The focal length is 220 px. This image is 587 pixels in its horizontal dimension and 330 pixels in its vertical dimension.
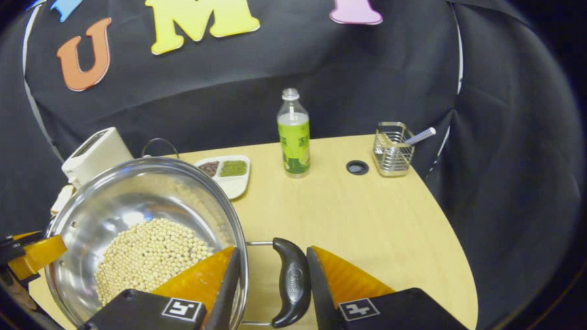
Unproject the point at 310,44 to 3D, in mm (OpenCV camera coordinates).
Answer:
(61, -410, 535)

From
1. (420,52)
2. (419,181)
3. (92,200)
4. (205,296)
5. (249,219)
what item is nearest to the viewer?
(205,296)

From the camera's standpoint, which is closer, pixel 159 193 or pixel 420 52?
pixel 159 193

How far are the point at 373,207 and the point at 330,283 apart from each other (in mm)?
331

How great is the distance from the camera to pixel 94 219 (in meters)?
0.170

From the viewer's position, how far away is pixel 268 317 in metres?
0.221

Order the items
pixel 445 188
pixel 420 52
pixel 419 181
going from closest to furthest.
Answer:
pixel 419 181 < pixel 420 52 < pixel 445 188

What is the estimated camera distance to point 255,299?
24.8cm

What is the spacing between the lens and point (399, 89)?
63.9 centimetres

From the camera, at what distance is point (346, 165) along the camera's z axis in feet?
1.637

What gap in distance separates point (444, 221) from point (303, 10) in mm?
704

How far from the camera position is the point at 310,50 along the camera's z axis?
21.54 inches

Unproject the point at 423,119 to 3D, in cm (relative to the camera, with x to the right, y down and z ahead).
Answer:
(53.3, -20.8, 72.1)

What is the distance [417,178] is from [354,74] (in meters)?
0.409

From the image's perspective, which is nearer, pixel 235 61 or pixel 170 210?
pixel 170 210

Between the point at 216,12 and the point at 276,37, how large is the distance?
0.698 ft

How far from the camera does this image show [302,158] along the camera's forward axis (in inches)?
17.50

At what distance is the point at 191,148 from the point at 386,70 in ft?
2.500

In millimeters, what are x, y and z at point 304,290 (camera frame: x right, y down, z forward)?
(9, 85, 106)

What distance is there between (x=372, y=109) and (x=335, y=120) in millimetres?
145

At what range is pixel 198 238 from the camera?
0.197m

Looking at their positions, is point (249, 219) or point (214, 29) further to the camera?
point (214, 29)

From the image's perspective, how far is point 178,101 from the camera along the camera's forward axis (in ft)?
1.942
